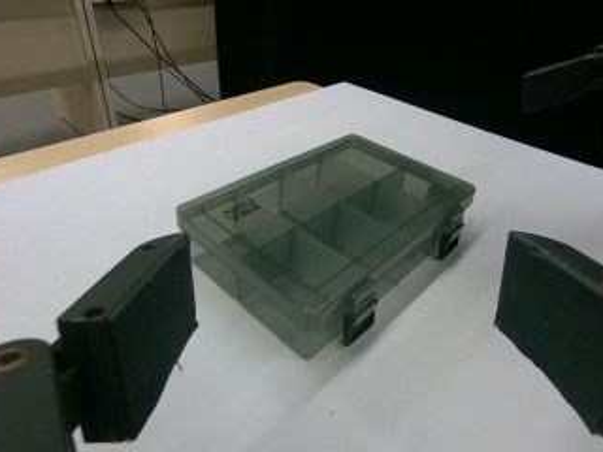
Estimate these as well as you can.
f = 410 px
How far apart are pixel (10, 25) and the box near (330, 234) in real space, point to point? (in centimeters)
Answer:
~155.7 cm
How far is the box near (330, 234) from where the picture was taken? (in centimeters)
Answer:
~31.6 cm
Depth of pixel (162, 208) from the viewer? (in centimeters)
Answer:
~36.0 cm
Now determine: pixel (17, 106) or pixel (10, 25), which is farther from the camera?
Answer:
pixel (17, 106)
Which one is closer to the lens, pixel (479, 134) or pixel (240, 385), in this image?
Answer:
pixel (240, 385)
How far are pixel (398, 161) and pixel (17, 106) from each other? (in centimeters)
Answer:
~250.0 cm
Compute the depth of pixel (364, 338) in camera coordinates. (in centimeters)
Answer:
~25.8 cm
